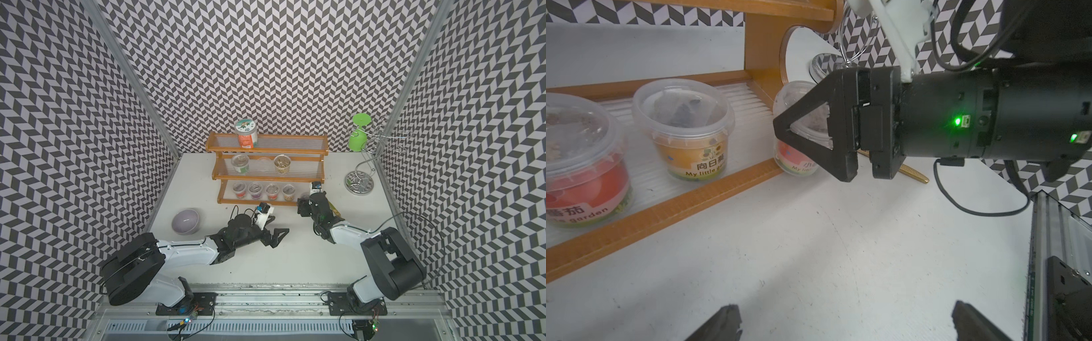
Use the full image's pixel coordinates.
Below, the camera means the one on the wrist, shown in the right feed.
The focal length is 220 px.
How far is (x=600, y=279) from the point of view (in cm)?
17.5

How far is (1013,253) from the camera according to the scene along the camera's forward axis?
12.69 inches

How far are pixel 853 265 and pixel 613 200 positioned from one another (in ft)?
0.699

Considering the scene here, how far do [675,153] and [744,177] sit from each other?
66 mm

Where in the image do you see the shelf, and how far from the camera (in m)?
[668,207], 0.203 m

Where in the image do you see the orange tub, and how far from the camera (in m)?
[693,148], 0.194 m

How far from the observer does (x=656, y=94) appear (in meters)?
0.198

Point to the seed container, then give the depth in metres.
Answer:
[794, 163], 0.257 metres

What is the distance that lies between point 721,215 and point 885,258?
0.607 ft

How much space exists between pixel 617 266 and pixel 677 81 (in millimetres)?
149

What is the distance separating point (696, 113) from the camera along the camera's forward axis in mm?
205

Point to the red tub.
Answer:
(569, 183)

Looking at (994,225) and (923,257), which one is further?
(994,225)

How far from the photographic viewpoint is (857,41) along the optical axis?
2.197 ft

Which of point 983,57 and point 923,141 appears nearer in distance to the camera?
point 983,57

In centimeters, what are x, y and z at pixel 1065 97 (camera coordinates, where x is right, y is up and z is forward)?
(12.9, 3.6, 10.9)

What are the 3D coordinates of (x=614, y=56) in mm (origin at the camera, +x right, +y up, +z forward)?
(-283, 147, 346)

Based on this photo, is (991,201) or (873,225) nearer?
(873,225)

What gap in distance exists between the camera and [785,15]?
205 millimetres

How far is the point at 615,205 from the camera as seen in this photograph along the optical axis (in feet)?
0.587

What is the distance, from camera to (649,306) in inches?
6.75
